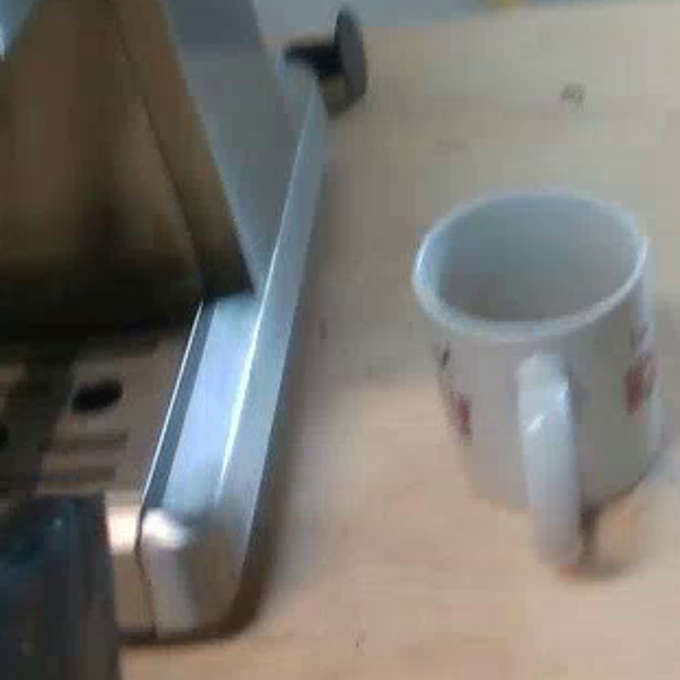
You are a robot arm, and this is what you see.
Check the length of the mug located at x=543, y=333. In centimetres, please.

13.8

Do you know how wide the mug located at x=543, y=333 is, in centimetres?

7.5

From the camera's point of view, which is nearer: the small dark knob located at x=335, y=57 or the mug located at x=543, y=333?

mug

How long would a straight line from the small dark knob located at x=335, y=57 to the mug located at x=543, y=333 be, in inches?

13.2

